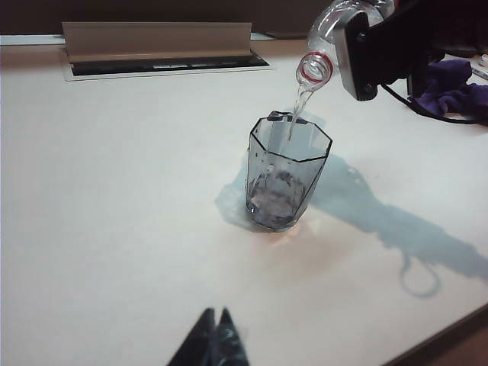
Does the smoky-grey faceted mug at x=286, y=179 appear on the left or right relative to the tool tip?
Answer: right
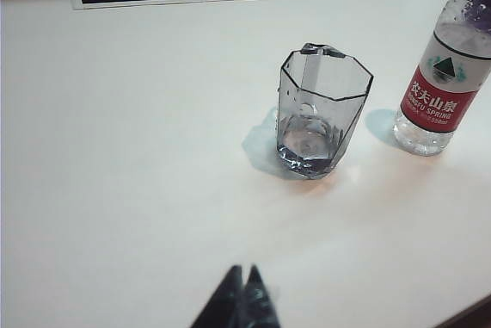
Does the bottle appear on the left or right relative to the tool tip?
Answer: right
